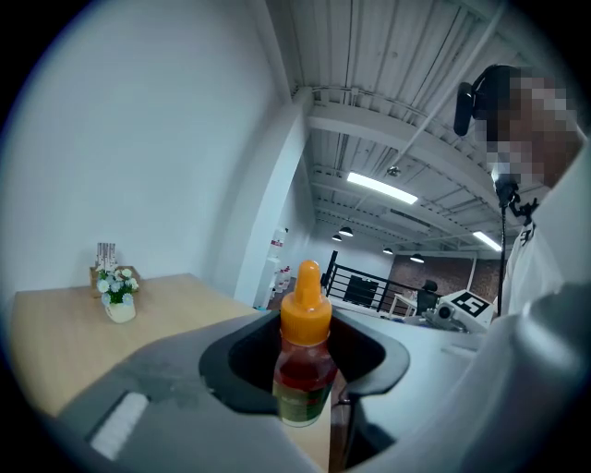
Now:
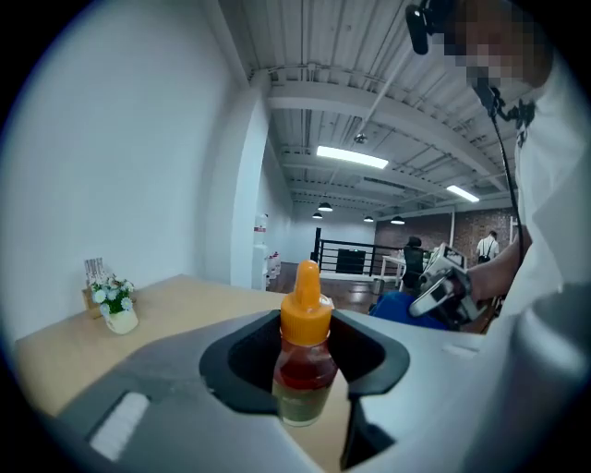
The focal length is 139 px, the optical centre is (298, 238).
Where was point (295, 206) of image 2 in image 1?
[317, 224]
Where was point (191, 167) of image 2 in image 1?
[222, 173]
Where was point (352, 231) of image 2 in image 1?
[368, 260]
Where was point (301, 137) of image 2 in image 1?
[335, 159]
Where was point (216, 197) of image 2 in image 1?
[240, 205]
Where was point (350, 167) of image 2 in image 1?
[378, 197]
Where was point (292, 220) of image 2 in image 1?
[311, 238]
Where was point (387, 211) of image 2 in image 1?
[408, 246]
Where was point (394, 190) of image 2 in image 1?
[419, 227]
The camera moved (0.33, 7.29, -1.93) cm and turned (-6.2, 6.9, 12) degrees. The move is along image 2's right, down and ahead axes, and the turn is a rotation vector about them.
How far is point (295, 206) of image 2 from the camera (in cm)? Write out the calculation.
Match in image 1: (317, 224)
Lens distortion: small
Corrected for the turn = (317, 224) rotated by (6.2, -6.9, -12) degrees = (296, 207)
Shift in x = 296 - 295 = 1 px, too small to triangulate
Estimated depth ≈ 446.2 cm
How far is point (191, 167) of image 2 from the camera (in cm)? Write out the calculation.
Match in image 1: (222, 173)
Lens distortion: too large to triangulate
Estimated depth ≈ 78.0 cm
